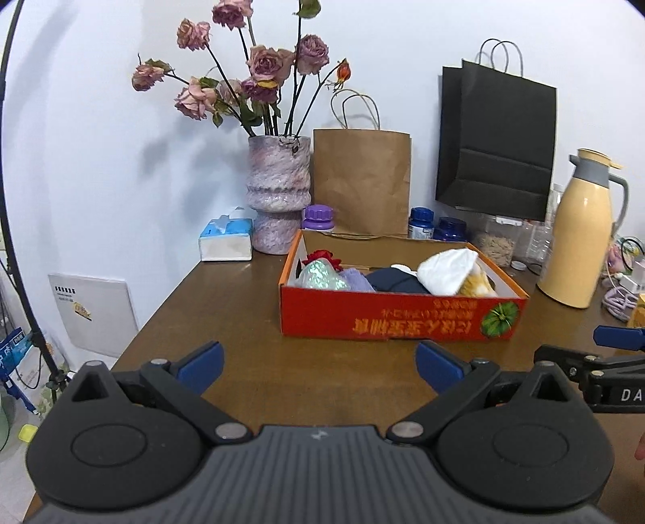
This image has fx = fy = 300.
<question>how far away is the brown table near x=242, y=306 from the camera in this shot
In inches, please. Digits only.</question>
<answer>16.6</answer>
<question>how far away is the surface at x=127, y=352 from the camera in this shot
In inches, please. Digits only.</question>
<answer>12.0</answer>
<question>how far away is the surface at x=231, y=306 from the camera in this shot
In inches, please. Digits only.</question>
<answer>16.6</answer>
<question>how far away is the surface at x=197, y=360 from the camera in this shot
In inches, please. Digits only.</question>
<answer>4.3</answer>
